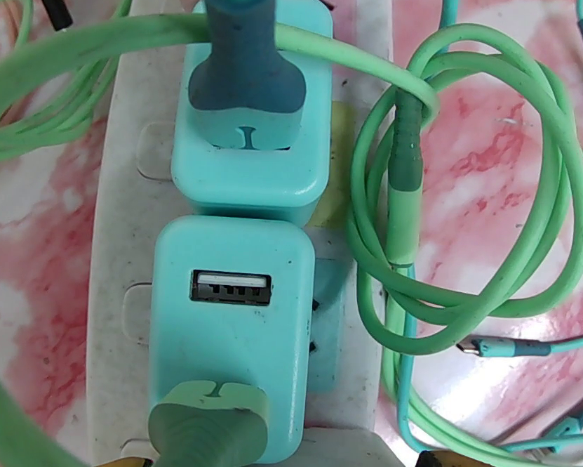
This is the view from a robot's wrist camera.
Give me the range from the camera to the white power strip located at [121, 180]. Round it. 5 inches
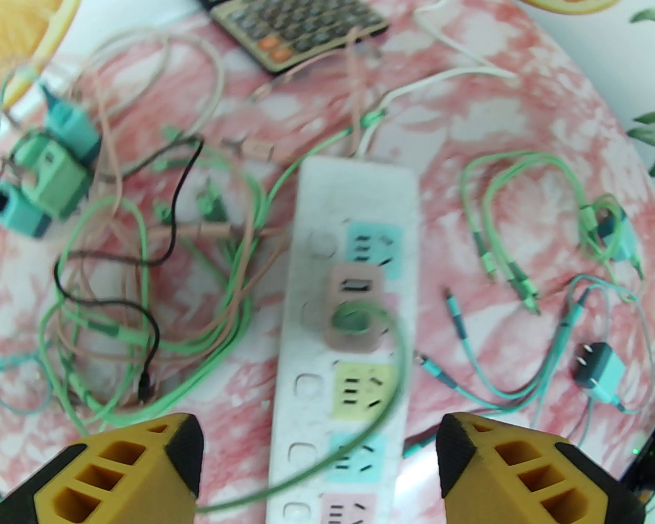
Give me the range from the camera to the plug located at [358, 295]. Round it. 6 inches
